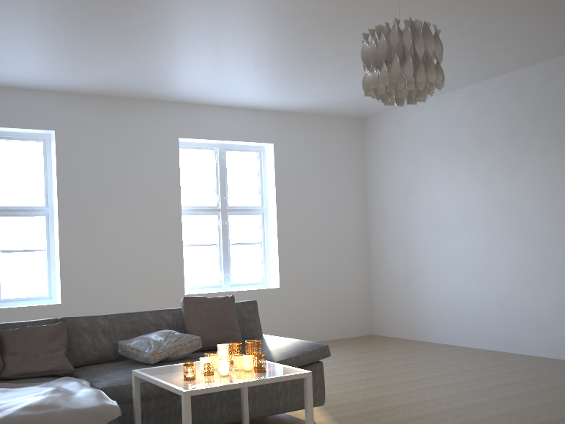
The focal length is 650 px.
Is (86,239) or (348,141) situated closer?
(86,239)

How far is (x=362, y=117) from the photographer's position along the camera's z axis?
838cm

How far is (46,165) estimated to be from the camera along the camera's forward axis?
6.59 metres

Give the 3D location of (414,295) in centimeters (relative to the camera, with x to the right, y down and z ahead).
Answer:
(156, 99, 766)

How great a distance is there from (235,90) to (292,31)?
1791 millimetres

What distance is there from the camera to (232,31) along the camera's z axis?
4994mm

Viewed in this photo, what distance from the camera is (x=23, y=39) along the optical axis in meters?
4.96

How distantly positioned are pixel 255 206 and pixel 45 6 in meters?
3.90

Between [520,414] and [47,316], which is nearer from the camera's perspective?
[520,414]

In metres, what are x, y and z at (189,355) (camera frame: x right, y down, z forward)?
(-0.62, 0.95, 4.26)

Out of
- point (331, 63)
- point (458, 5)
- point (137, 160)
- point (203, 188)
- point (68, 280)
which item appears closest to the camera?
point (458, 5)

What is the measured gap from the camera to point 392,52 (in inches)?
113

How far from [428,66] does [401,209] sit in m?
5.21

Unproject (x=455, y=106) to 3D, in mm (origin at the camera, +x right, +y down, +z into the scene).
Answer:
(1880, -1142, 7125)

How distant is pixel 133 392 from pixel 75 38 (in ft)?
9.44

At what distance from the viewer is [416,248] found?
25.0 ft

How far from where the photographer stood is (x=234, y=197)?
771 cm

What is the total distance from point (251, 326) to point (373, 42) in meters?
2.62

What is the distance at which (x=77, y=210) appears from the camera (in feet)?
21.3

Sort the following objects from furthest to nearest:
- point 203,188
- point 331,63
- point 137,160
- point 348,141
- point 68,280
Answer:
point 348,141 > point 203,188 > point 137,160 > point 68,280 > point 331,63

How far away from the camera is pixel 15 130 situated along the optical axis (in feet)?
20.9

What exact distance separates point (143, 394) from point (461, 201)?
457 centimetres
